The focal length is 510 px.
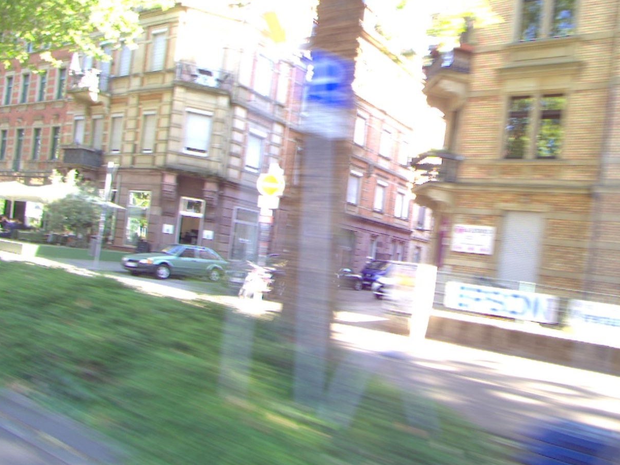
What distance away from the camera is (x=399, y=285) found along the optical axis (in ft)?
33.4

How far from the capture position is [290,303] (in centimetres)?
458

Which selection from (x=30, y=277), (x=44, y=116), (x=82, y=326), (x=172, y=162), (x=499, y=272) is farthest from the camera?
(x=44, y=116)

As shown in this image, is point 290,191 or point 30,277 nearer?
point 290,191

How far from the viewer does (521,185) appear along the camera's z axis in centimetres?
1516

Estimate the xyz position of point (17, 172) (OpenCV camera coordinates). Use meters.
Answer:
(-18.64, -3.64, 36.60)

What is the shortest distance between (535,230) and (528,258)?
0.86m

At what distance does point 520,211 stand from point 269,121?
13286 mm

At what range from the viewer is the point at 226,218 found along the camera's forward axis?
26.9m

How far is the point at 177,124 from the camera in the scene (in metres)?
25.4

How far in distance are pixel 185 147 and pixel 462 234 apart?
14.8m

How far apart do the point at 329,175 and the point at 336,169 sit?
3.2 inches

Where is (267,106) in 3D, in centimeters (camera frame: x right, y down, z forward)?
(-29, -88, 388)

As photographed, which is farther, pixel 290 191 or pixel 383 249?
pixel 383 249

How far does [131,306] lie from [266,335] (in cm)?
181

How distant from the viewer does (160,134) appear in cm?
2686

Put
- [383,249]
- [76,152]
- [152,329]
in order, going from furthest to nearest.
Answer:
[383,249] → [76,152] → [152,329]

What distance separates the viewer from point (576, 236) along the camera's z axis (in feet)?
46.0

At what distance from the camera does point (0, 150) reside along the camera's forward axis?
127ft

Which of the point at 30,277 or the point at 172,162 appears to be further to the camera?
the point at 172,162

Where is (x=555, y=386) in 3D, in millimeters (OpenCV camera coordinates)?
(3381, 2045, 6516)

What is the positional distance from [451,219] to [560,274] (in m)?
4.11

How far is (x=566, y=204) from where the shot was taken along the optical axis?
1429 centimetres
